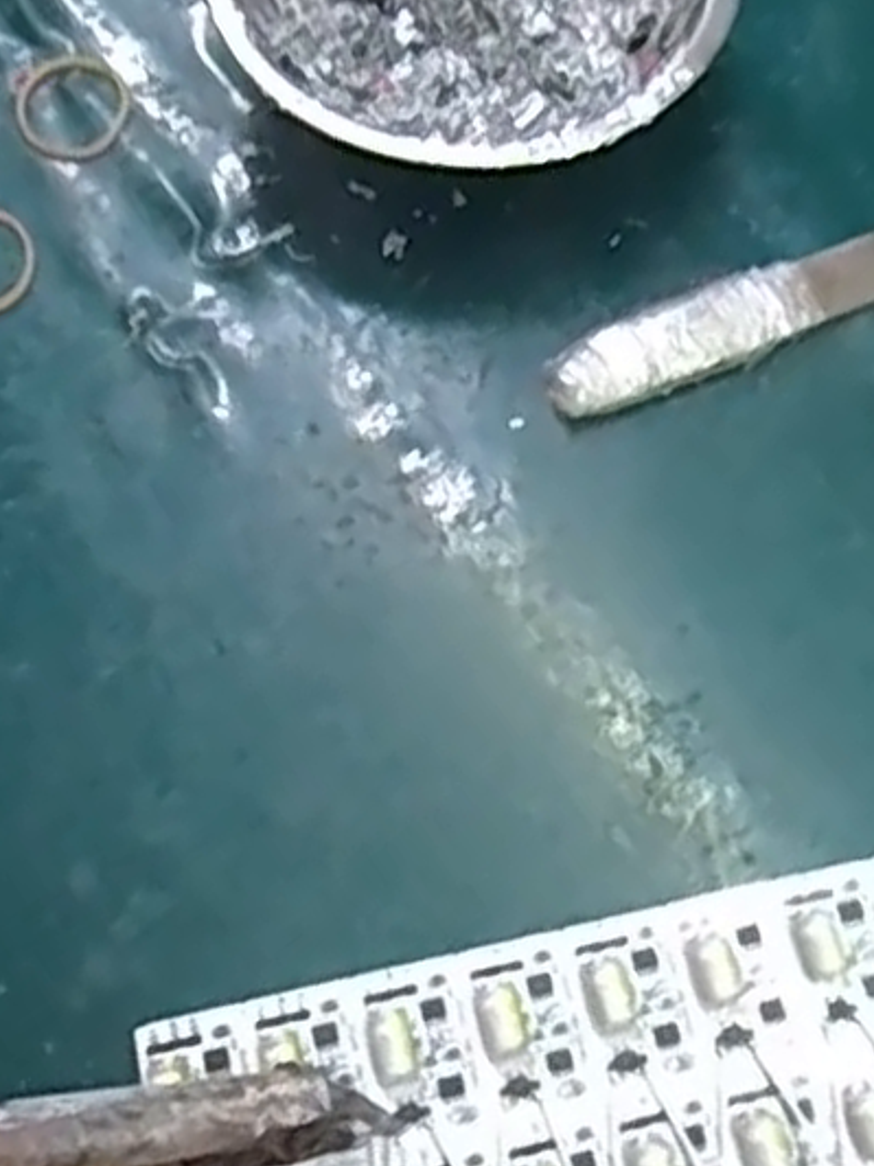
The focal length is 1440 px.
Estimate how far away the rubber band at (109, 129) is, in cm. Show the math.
Opposite edges: (12, 106), (133, 106)
Actual span ≈ 3.1 cm
Span in the image = 133 - 12 = 121 px
Distance = focal length × actual span / span in the image = 1440 × 3.1 / 121 = 36.9 cm
